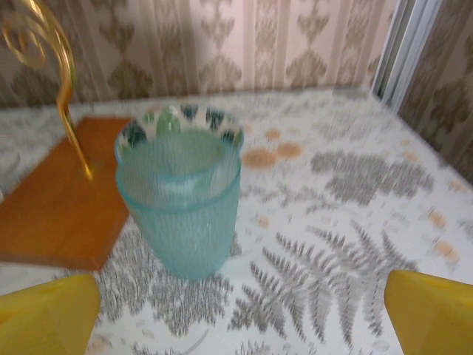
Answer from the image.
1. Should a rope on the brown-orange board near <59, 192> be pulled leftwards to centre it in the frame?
no
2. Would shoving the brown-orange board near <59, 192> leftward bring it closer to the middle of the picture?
no
